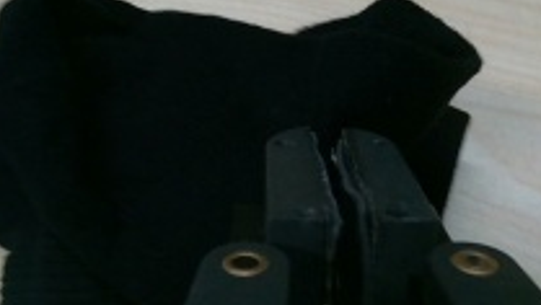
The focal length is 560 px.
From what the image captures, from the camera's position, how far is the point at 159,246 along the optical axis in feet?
0.505

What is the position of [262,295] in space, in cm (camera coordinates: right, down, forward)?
(-0.1, 1.7, 6.6)

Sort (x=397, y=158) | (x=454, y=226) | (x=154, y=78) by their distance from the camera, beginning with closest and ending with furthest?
(x=397, y=158) → (x=454, y=226) → (x=154, y=78)

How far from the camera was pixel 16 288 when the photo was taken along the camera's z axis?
15.3cm

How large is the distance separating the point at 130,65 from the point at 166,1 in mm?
32

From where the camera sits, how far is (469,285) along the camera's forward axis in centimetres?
6.7

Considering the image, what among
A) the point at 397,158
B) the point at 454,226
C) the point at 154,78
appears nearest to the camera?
the point at 397,158

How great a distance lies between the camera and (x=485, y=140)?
0.161 meters

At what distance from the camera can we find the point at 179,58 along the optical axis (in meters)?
0.179

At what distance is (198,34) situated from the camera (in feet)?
0.594

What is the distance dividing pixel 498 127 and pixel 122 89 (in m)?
0.115

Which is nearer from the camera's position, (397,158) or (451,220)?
(397,158)

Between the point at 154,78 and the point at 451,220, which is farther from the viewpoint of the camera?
the point at 154,78

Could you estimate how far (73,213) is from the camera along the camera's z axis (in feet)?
0.512

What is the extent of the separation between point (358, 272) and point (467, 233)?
0.273ft

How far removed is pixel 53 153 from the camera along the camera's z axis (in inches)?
6.39

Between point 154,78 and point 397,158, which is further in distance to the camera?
point 154,78

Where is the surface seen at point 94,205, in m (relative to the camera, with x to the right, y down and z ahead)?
(-0.050, 0.015, 0.160)

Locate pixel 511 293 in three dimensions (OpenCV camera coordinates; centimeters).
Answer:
(2.8, 1.6, 6.5)

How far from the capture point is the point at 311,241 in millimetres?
78

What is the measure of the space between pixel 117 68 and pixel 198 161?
0.043 metres

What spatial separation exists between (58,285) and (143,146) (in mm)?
47
